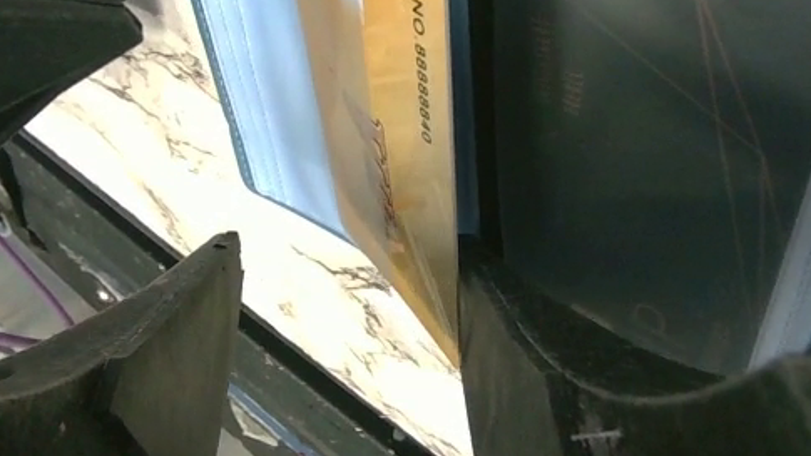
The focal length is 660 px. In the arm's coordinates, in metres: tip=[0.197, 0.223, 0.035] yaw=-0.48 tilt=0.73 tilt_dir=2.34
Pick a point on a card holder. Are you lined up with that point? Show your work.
Card holder: pixel (768, 74)
Where the gripper would land if lowered straight down: (360, 235)
Error right in the picture: about 0.066 m
Error up in the picture: about 0.062 m
Picture right, in the arm's axes = (cos(yaw), sin(yaw)) = (cos(-0.48), sin(-0.48)) = (0.887, -0.462)
Picture up, in the arm's axes = (-sin(yaw), cos(yaw)) = (0.462, 0.887)
Move = error right * picture right + error up * picture up = 0.066 * (0.887, -0.462) + 0.062 * (0.462, 0.887) = (0.087, 0.025) m
New position = tip + move = (0.197, 0.223) + (0.087, 0.025) = (0.284, 0.248) m
Distance to move = sqrt(0.087^2 + 0.025^2) = 0.091 m
Lined up (within 0.02 m)? 0.091 >= 0.02, so no
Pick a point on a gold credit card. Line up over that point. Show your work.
Gold credit card: pixel (395, 201)
Where the gripper would land if lowered straight down: (360, 235)
Error right in the picture: about 0.015 m
Error up in the picture: about 0.023 m
Picture right, in the arm's axes = (cos(yaw), sin(yaw)) = (cos(-0.48), sin(-0.48)) = (0.887, -0.462)
Picture up, in the arm's axes = (-sin(yaw), cos(yaw)) = (0.462, 0.887)
Move = error right * picture right + error up * picture up = 0.015 * (0.887, -0.462) + 0.023 * (0.462, 0.887) = (0.024, 0.013) m
New position = tip + move = (0.197, 0.223) + (0.024, 0.013) = (0.221, 0.236) m
Distance to move = sqrt(0.024^2 + 0.013^2) = 0.027 m
Lined up to begin with (within 0.02 m)? 0.027 >= 0.02, so no
